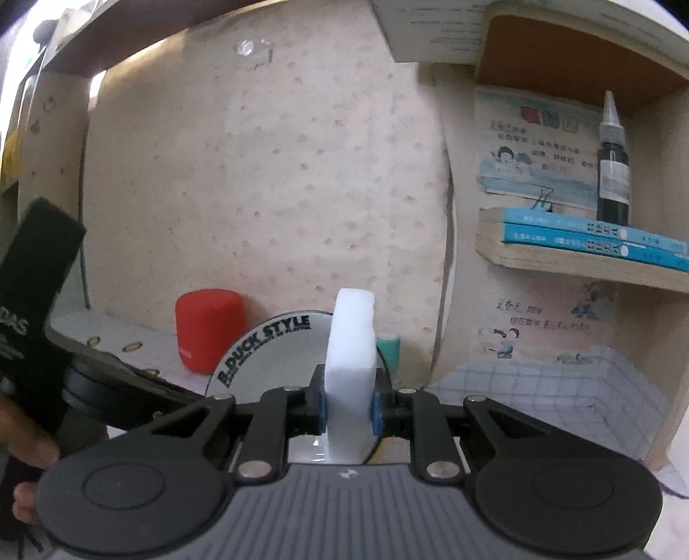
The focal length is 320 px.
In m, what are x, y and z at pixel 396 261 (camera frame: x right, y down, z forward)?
(0.045, -0.036, 0.286)

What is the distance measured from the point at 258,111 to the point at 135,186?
0.704 feet

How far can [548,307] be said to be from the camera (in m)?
0.238

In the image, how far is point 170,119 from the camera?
31.3 cm

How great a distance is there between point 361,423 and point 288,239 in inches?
9.14

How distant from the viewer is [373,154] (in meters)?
0.266

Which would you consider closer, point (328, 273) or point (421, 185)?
point (421, 185)

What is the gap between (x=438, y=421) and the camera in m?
0.077

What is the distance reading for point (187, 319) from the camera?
0.288 meters

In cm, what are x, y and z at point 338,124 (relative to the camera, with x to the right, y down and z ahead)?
(-0.8, -16.6, 26.7)

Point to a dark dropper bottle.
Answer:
(612, 172)

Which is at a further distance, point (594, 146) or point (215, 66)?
point (215, 66)

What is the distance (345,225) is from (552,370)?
239 mm

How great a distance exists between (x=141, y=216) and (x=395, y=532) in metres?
0.457

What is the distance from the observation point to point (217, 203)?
32.3 centimetres

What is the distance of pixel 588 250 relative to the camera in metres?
0.127

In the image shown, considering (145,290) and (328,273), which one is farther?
(145,290)

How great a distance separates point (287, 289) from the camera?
1.072ft
